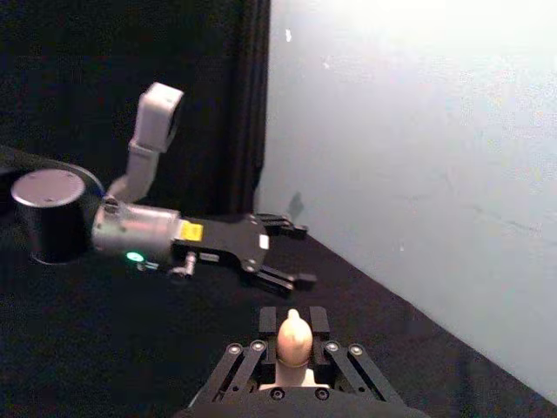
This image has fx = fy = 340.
Let me know the depth of the spot at (441, 300).
497 mm
For this image, determine the depth of the spot at (415, 122).
525 mm
Compute the depth of the spot at (140, 368) in camera coordinates.
352 mm
Which is nearer in depth, the spot at (29, 53) or the spot at (454, 232)?
the spot at (454, 232)
Depth reading at the spot at (77, 399)?
307 mm
What depth would a depth sensor at the camera report for the spot at (387, 280)?
588 mm
